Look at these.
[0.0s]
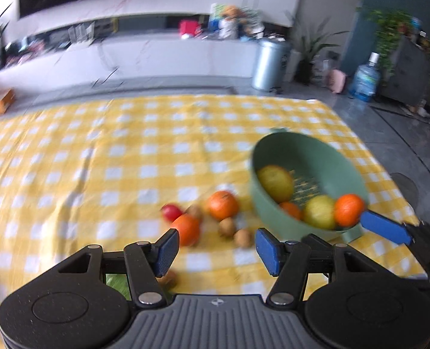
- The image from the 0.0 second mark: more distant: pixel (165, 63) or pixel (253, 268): Pixel (165, 63)
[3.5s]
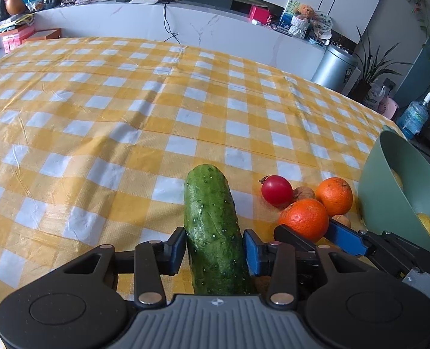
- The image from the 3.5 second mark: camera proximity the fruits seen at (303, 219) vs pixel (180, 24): The fruits seen at (303, 219)
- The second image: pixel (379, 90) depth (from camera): 157.2 centimetres
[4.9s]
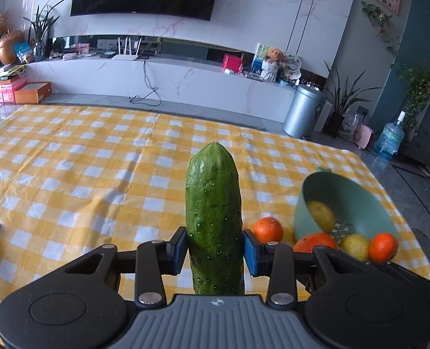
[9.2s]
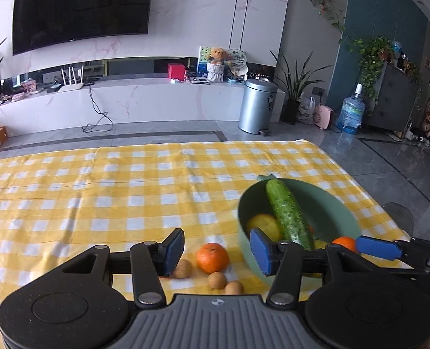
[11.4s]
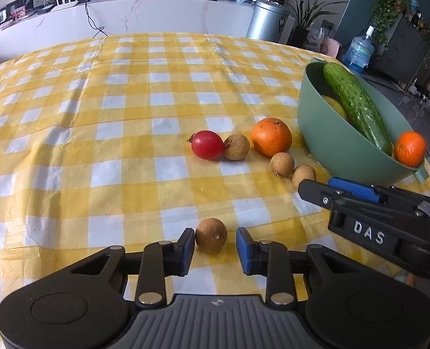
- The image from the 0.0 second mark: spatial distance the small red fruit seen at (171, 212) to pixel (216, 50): 160.2 centimetres
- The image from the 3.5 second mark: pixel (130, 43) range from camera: 39.6 centimetres
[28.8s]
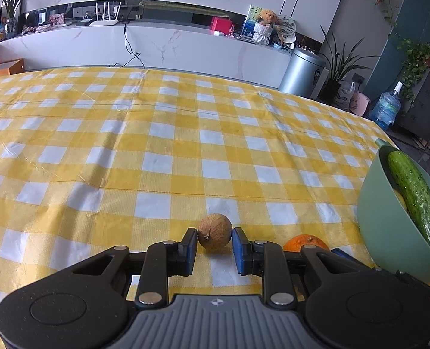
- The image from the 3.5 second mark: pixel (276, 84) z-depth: 40.1 centimetres
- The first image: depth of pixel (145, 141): 42.6 centimetres
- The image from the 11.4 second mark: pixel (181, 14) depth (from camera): 129.0 centimetres
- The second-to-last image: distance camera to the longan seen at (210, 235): 15.3 centimetres
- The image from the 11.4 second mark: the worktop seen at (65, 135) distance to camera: 20.7 centimetres
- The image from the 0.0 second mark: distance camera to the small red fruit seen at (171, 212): 29.9 centimetres
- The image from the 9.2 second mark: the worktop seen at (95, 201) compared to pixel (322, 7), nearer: The worktop seen at (95, 201)
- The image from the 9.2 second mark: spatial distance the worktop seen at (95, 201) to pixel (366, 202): 62.2 centimetres
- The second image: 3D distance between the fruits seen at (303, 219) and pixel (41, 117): 31.4 centimetres
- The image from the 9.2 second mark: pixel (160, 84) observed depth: 155.7 centimetres
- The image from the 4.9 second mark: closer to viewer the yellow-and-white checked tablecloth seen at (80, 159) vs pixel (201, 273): Pixel (201, 273)
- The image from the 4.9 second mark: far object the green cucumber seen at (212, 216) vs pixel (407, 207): Pixel (407, 207)
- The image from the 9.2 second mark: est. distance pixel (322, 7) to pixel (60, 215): 258.5 centimetres
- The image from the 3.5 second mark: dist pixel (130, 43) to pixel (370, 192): 50.3 centimetres
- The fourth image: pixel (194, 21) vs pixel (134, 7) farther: Pixel (194, 21)
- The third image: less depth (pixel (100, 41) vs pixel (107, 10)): Pixel (107, 10)
